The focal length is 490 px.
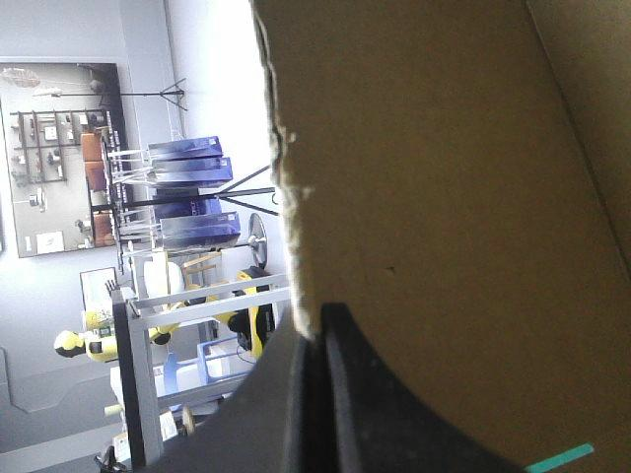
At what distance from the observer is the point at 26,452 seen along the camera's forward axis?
466.7cm

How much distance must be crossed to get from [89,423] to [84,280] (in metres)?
1.499

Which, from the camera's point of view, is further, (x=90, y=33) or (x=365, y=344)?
(x=90, y=33)

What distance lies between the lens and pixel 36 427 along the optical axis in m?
4.768

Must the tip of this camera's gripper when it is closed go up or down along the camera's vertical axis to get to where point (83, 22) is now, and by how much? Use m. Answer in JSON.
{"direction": "up", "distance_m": 2.077}

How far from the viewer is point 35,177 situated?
559.1 cm

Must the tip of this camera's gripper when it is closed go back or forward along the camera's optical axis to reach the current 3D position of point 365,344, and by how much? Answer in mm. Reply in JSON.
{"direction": "back", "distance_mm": 26}

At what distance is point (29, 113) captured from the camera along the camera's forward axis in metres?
5.428

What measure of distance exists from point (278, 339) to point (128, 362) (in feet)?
5.942

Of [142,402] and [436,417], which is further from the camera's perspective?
[142,402]

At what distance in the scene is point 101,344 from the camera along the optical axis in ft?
9.956

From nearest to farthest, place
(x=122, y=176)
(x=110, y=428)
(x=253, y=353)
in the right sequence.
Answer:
1. (x=122, y=176)
2. (x=253, y=353)
3. (x=110, y=428)

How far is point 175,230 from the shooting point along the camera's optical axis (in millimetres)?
2293

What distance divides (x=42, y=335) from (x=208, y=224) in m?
3.797

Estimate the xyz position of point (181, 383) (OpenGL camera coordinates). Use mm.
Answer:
(-987, -1312, -3741)

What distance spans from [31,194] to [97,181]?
2.290 ft

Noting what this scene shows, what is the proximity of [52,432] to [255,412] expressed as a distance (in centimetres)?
574.2

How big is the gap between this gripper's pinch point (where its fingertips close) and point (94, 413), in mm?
5673

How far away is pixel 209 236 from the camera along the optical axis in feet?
7.643

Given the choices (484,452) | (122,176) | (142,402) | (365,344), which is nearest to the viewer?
(484,452)

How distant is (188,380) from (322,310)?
3.978 m

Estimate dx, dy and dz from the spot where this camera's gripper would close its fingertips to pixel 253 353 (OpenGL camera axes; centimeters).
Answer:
(-40.7, -96.4, -332.1)

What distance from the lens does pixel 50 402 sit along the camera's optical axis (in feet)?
15.989

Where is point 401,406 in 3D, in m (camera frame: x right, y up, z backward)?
(0.014, -0.029, -0.074)

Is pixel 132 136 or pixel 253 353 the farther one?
pixel 132 136

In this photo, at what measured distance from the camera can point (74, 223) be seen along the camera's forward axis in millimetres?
5671

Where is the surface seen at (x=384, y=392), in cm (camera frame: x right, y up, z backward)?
(1.2, -2.9, -7.8)
